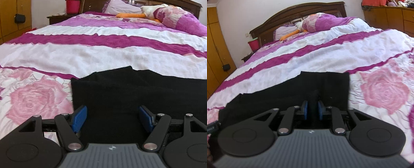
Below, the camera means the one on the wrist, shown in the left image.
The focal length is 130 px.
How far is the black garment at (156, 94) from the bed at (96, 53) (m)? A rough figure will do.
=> 0.21 metres
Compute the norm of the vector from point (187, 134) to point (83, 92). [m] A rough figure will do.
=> roughly 0.16 metres
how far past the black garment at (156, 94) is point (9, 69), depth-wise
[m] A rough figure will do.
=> About 0.08 metres.
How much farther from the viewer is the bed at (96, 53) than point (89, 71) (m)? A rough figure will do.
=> My estimate is 0.07 metres.
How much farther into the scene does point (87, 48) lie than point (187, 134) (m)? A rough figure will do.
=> Estimated 0.31 metres.
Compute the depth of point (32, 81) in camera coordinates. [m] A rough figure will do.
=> Around 0.23 metres.
